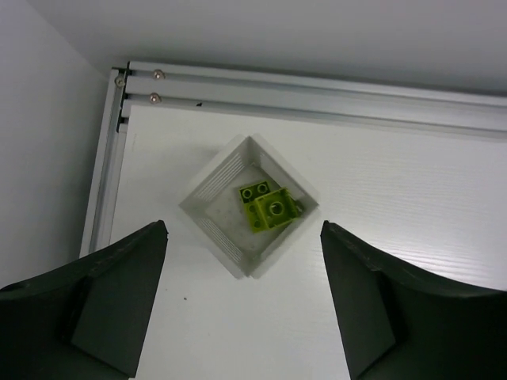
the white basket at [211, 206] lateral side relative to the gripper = Left.
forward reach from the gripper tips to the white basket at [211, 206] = 12 centimeters.
